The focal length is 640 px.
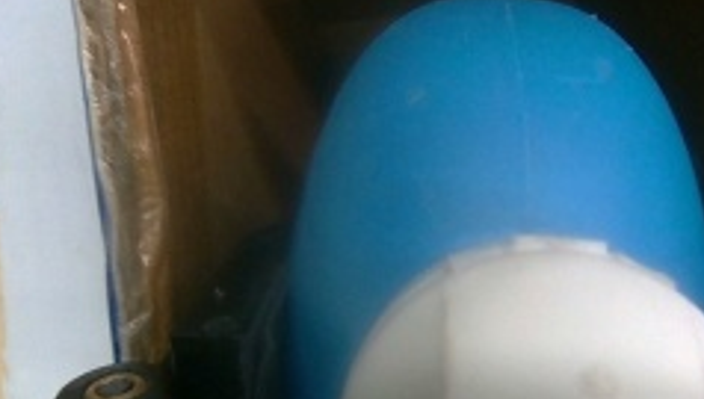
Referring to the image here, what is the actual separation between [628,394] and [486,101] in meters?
0.038

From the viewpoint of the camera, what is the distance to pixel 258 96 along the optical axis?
126 millimetres

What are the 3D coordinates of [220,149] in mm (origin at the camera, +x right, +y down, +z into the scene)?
(-18, -7, 95)

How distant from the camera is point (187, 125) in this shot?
99 mm

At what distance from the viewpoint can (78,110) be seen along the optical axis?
26.3 centimetres

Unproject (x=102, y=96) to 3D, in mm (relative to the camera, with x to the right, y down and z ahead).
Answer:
(-30, -12, 82)

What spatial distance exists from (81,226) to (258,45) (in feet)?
0.548

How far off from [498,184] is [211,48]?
62mm

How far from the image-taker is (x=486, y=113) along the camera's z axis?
75mm

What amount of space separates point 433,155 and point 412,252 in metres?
0.012

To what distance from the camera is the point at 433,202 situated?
7.1 centimetres

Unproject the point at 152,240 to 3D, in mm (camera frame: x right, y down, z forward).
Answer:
(-26, 6, 86)

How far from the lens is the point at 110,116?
82 millimetres

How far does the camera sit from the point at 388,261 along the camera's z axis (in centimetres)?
7.1

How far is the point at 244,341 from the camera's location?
0.233 ft

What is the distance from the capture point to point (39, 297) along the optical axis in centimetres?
27.0
